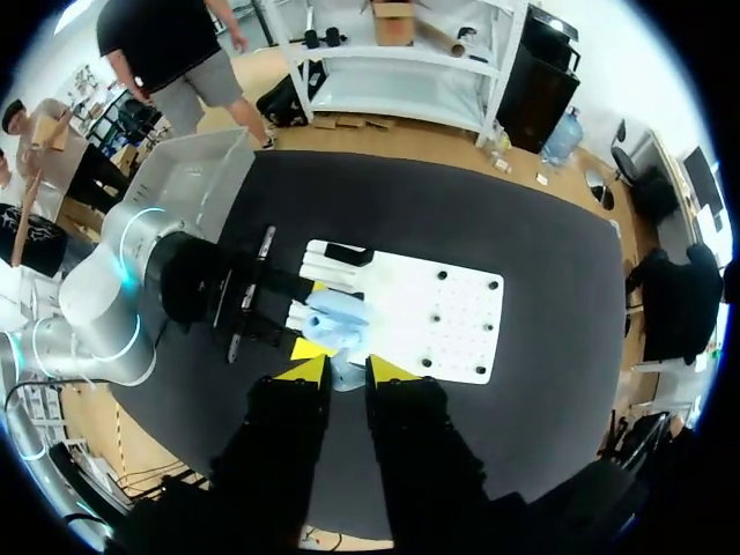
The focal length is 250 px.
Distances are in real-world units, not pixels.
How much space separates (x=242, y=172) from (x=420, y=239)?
1.139 ft

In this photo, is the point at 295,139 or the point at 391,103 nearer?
the point at 391,103

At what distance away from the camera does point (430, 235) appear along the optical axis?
1.148ft

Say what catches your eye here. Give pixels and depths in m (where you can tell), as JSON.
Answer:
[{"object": "small pale earbud", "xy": [343, 372]}, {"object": "case", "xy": [338, 316], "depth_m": 0.171}]

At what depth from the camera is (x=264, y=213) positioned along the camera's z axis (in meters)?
0.39

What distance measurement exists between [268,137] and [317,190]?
132.5cm

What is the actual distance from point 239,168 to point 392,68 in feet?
5.38

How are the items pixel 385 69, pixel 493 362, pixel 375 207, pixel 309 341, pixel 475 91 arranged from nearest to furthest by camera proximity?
pixel 309 341
pixel 493 362
pixel 375 207
pixel 475 91
pixel 385 69

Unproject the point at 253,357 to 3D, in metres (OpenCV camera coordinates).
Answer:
(-0.151, 0.130, 0.323)

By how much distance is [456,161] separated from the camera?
1236 mm

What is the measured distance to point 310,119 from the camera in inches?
54.87

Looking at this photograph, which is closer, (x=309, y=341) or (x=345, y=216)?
(x=309, y=341)

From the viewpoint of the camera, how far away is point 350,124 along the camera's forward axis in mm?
1346

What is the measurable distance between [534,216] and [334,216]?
35.1 cm

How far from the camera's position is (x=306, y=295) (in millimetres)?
183

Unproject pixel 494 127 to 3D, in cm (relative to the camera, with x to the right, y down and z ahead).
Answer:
(83.1, -85.5, 111.3)

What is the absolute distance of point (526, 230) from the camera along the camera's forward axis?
0.34 meters

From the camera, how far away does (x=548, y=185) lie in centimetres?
112.7
